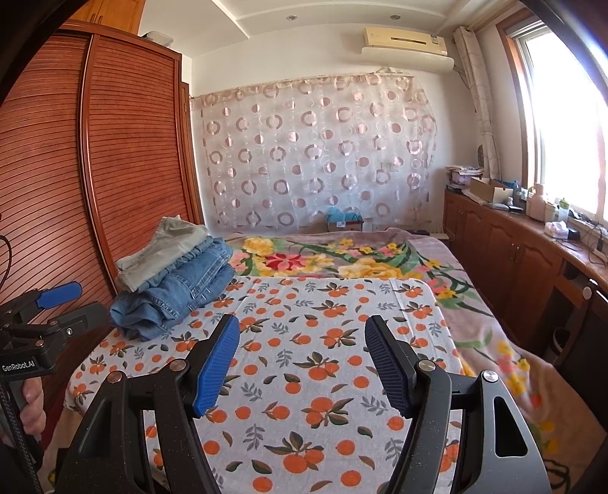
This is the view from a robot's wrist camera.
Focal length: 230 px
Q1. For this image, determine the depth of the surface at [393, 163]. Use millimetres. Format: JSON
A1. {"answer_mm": 1857}

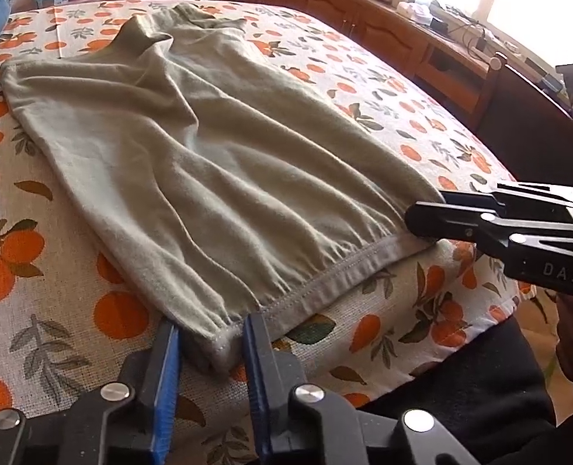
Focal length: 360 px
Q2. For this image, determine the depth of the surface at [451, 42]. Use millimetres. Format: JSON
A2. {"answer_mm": 1259}

